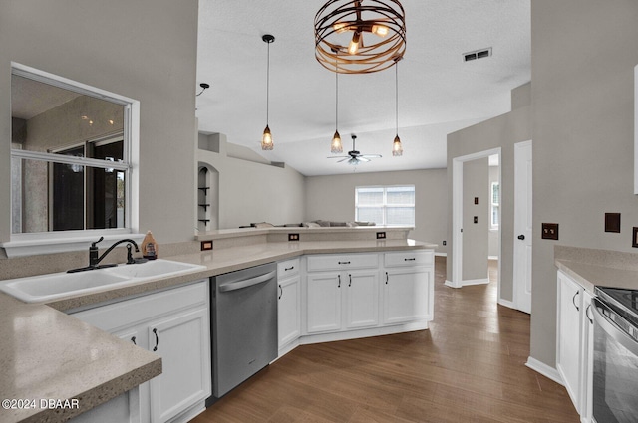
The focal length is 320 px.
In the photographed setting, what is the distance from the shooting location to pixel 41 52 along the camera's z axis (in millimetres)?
1703

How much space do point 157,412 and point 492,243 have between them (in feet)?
27.1

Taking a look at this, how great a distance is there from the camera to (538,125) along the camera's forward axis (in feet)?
7.90

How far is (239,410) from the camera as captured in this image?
76.9 inches

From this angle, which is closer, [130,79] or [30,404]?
[30,404]

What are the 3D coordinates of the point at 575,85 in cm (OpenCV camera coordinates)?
(172, -85, 214)

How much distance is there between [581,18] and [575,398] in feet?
7.78

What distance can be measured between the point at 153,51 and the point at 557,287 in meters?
3.31

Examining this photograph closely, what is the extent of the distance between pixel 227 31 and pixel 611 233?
11.2 feet

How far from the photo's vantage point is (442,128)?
678cm

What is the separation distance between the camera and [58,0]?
176 cm

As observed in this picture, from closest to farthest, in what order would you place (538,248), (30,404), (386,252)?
(30,404)
(538,248)
(386,252)

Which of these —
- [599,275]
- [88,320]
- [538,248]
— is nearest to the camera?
[88,320]

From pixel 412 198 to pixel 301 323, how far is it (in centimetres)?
735

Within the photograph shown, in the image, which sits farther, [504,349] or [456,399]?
[504,349]

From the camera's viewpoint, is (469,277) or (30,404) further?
(469,277)

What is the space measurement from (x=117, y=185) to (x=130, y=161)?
183 mm

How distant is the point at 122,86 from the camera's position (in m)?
2.07

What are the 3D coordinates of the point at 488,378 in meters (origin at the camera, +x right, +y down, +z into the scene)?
(1.24, 1.22, 2.32)

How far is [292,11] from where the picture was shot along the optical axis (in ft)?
8.86

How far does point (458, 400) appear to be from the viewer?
6.73 ft

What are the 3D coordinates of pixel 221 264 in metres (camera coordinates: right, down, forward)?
(-0.62, 0.34, 2.04)

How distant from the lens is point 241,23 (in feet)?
9.43
